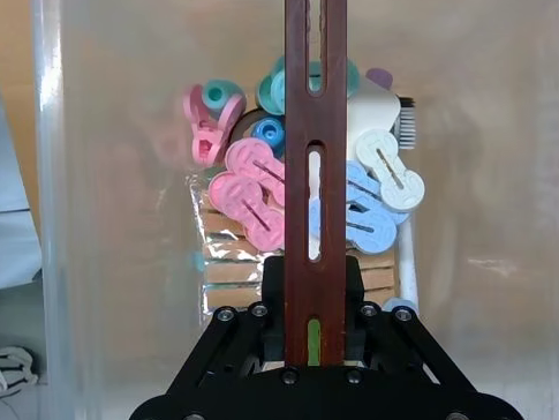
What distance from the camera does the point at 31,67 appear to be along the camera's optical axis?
1.361 feet

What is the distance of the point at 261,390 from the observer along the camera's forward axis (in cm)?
11.9

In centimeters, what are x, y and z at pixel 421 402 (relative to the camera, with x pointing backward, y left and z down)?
(-11.4, -3.6, 4.9)

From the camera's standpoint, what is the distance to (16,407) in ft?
3.656

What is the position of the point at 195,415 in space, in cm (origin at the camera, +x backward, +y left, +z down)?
(-11.3, 2.1, 5.2)

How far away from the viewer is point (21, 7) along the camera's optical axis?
40.4cm

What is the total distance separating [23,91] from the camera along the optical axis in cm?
42.0

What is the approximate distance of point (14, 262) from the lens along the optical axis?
73.6cm

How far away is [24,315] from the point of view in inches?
41.63

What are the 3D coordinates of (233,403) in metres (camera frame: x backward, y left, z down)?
(-0.116, 0.012, 0.050)

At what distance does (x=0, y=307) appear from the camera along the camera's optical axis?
41.51 inches

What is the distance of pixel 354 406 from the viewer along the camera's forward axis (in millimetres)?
114
